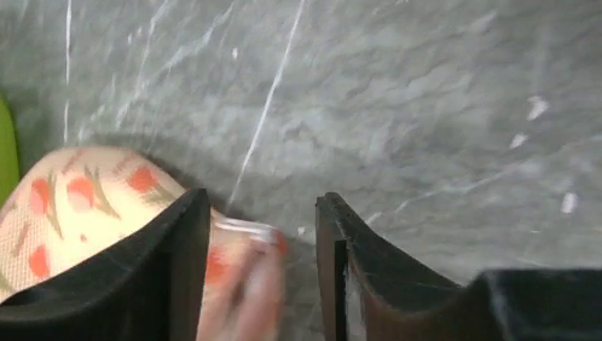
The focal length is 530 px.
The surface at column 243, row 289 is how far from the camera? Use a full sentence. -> The camera sees the surface at column 243, row 289 at a depth of 25.5 cm.
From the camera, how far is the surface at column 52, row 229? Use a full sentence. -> Looking through the camera, the surface at column 52, row 229 is about 32.0 cm away.
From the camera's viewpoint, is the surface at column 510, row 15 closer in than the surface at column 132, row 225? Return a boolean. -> True
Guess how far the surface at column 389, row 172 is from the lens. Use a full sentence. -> From the lens, the surface at column 389, row 172 is about 25.7 cm away.
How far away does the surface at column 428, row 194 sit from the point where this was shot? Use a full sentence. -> The distance from the camera to the surface at column 428, row 194 is 24.8 cm.
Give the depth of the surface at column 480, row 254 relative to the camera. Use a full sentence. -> In camera coordinates, the surface at column 480, row 254 has a depth of 23.7 cm.
